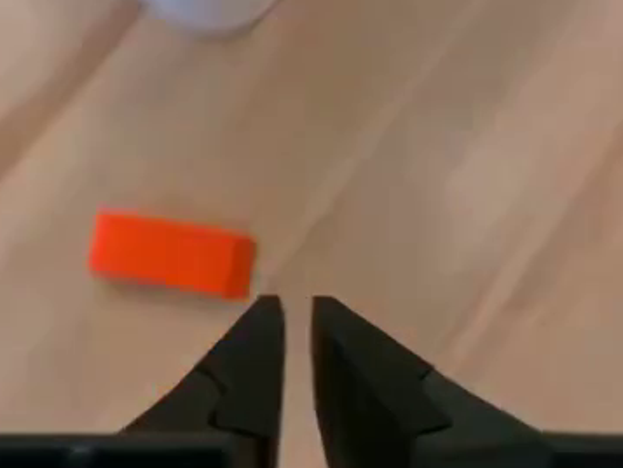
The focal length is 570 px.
the short orange-red crayon at pixel (171, 252) length estimate - 2.1 inches
the short orange-red crayon at pixel (171, 252) depth (from camera) - 7.1 inches
grip width for the short orange-red crayon at pixel (171, 252) - 0.9 inches
